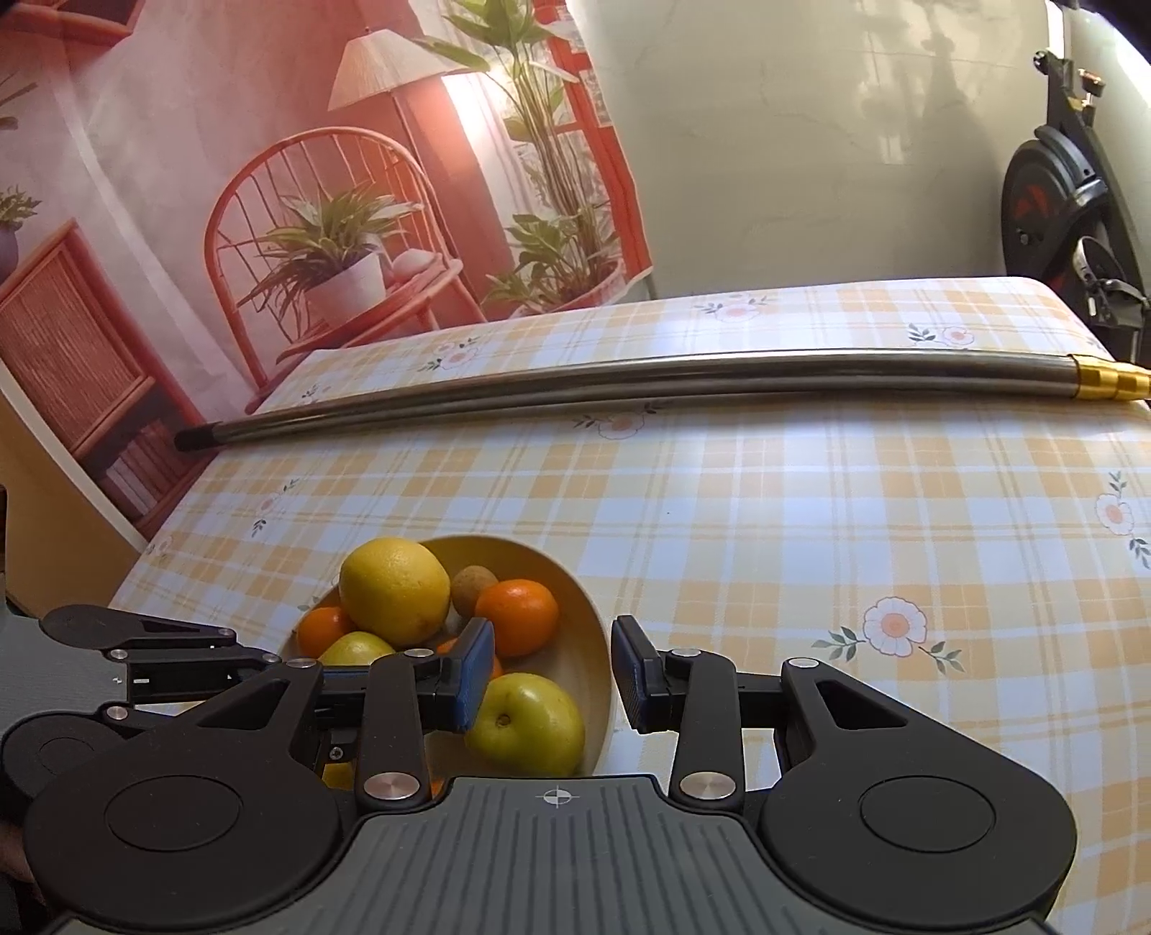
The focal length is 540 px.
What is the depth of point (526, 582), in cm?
24.6
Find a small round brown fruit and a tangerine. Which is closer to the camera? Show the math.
Small round brown fruit: pixel (473, 579), depth ≈ 26.3 cm
Tangerine: pixel (521, 608), depth ≈ 23.6 cm
Comparison: 23.6 < 26.3
Answer: tangerine
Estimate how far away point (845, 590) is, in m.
0.22
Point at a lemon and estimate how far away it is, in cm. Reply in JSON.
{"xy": [393, 585], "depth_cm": 24.5}
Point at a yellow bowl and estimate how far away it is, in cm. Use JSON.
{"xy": [577, 660], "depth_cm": 22.9}
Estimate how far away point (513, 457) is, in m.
0.37
